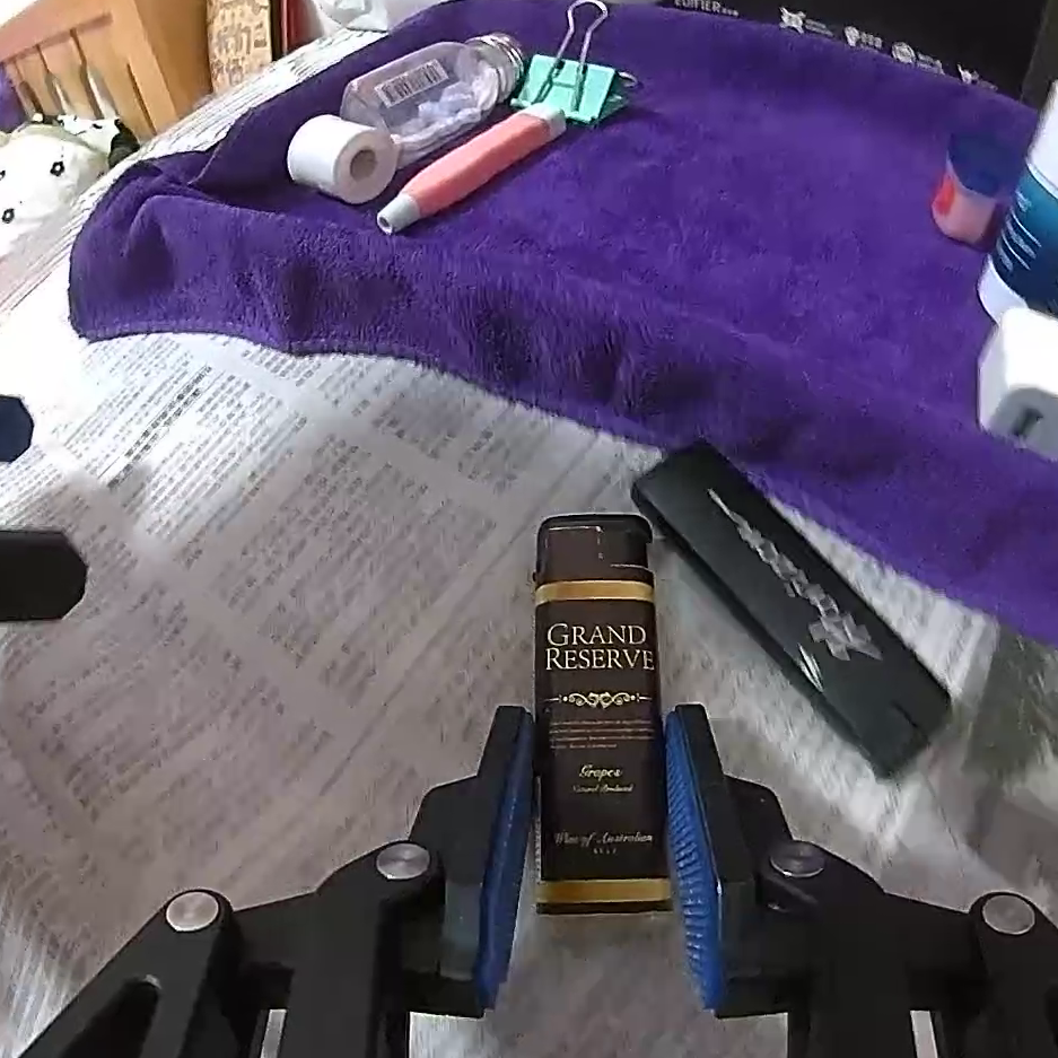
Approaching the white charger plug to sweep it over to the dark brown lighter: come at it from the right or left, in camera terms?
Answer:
right
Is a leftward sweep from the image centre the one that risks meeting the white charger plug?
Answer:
no
